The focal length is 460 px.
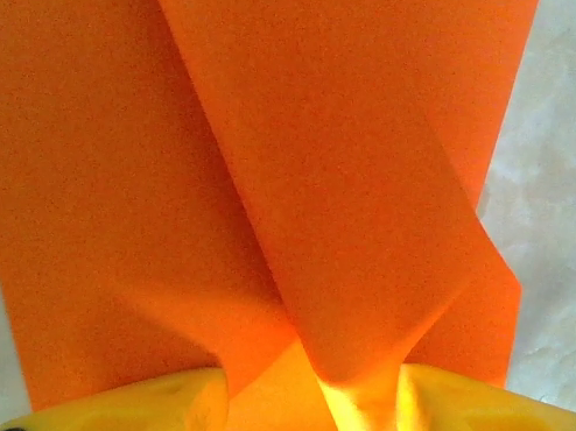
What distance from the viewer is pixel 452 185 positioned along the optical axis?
0.089m

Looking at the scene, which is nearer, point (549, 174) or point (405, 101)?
point (405, 101)

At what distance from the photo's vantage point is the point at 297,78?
0.069 meters

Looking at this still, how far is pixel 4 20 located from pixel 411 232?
70 mm

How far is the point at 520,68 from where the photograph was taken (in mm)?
102

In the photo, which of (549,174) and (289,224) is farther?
(549,174)

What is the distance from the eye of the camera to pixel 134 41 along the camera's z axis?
0.058 metres

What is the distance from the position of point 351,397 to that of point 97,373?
0.048m

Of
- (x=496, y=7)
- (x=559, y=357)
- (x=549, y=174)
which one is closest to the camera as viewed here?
(x=496, y=7)

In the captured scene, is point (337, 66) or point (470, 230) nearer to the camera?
point (337, 66)

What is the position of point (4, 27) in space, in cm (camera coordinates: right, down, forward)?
(-3.2, -2.1, 5.2)

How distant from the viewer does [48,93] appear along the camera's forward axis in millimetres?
56

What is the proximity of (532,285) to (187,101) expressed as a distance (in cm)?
13.7

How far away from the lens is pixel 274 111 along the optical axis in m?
0.070

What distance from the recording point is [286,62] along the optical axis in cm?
6.8

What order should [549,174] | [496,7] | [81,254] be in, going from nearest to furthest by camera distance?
[81,254]
[496,7]
[549,174]

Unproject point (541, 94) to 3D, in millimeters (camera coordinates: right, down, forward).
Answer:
(63, -30, 111)

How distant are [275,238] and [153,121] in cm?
2.7

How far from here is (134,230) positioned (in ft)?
0.224

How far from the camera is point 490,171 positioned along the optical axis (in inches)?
4.42

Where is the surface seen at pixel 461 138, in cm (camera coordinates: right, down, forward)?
(3.7, -1.7, 9.8)

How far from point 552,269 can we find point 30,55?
0.535 feet
